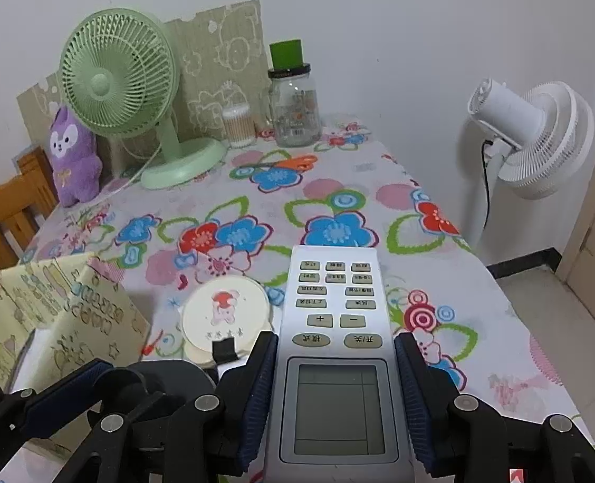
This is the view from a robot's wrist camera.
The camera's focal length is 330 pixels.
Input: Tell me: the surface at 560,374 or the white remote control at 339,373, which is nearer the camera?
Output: the white remote control at 339,373
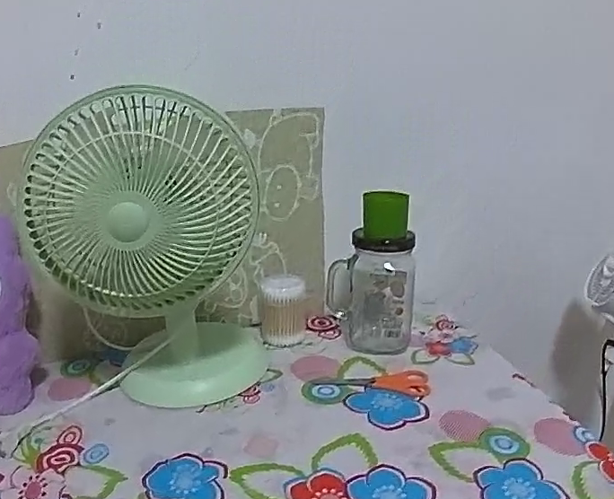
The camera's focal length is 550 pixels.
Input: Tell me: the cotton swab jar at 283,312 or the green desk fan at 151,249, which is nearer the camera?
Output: the green desk fan
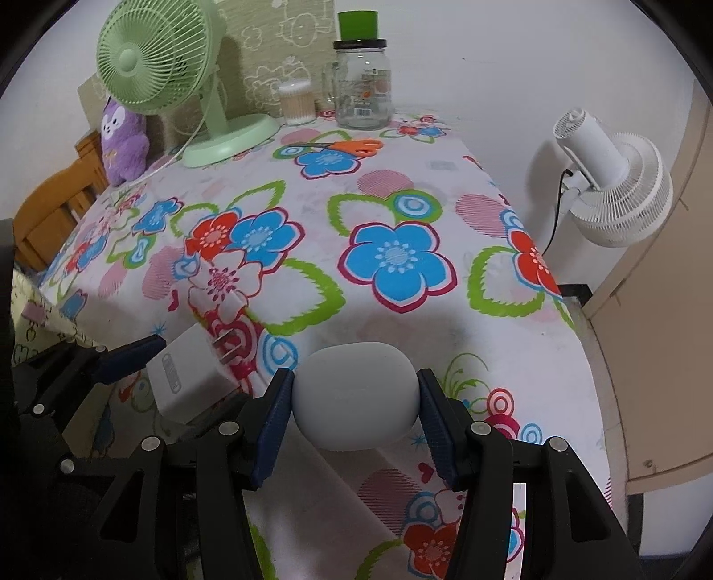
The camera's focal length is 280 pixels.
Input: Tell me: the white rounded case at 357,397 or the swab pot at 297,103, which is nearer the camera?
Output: the white rounded case
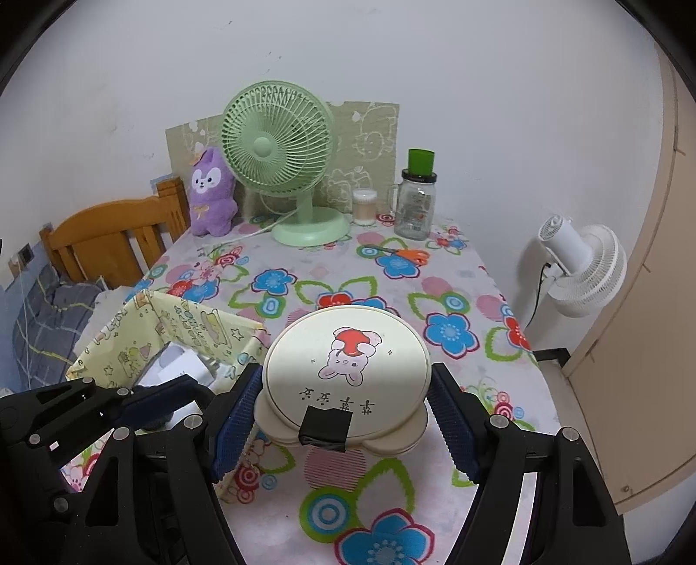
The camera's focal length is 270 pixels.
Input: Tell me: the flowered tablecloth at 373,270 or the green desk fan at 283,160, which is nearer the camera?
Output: the green desk fan
